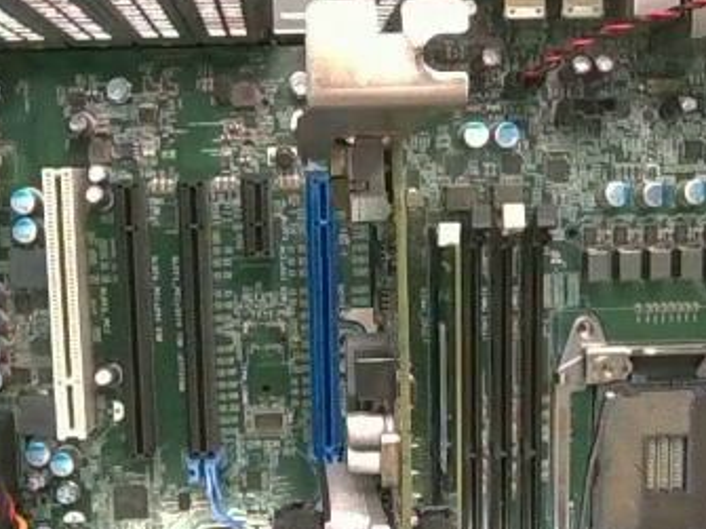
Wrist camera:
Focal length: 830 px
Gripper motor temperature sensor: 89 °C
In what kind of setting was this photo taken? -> The photo shows the interior of a computer, with components mounted on a motherboard.
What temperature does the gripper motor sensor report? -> 89 °C
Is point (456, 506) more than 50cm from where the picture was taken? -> no
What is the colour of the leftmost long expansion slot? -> The leftmost long expansion slot is white or cream in colour.
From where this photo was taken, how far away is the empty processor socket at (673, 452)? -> I'd say 28.6cm.
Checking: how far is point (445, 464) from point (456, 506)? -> Roughly 1.5cm.
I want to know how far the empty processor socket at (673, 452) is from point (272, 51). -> That's roughly 19.0cm.
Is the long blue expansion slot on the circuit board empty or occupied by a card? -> The long blue expansion slot appears to be empty.
